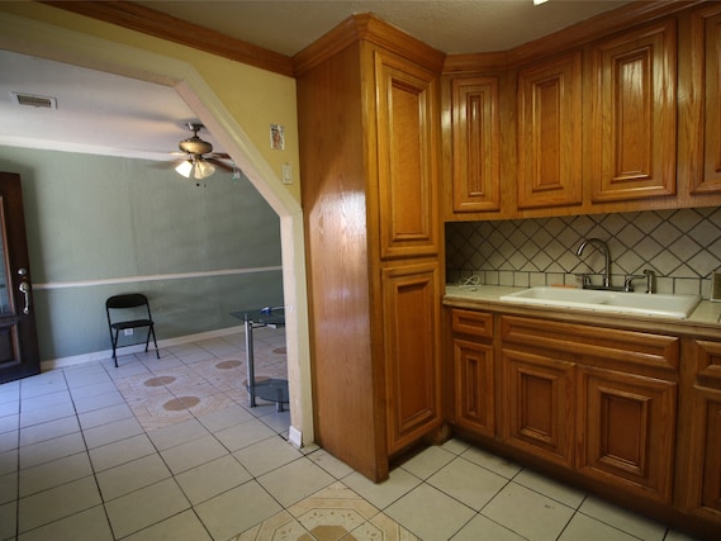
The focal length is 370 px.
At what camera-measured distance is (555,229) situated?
2316 millimetres

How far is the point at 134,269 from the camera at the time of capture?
179 inches

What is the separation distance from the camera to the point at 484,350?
2084mm

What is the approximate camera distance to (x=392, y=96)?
6.27 feet

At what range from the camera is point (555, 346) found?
5.90ft

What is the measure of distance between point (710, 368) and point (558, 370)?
567 millimetres

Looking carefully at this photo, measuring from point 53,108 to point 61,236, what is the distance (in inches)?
63.1

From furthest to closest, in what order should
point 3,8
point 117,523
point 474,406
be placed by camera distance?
point 474,406, point 117,523, point 3,8

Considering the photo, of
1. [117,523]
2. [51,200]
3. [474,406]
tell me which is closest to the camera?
[117,523]

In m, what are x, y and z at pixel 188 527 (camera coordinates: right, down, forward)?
(-0.78, 1.17, 1.73)

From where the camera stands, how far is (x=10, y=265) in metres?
3.77

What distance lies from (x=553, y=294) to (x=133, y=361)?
169 inches

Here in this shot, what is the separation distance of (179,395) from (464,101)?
10.4ft

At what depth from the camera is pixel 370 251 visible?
185 centimetres

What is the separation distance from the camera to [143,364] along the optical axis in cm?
416

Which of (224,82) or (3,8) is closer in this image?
(3,8)

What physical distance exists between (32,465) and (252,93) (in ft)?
8.35

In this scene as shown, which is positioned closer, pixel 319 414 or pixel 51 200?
pixel 319 414

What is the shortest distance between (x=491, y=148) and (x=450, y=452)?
181 centimetres

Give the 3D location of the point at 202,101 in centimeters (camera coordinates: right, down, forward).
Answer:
(-77, -83, 186)

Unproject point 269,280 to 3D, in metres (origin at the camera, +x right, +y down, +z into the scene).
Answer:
(-1.39, 0.15, 5.76)

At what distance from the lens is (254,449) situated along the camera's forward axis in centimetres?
236

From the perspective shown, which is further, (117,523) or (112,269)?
(112,269)
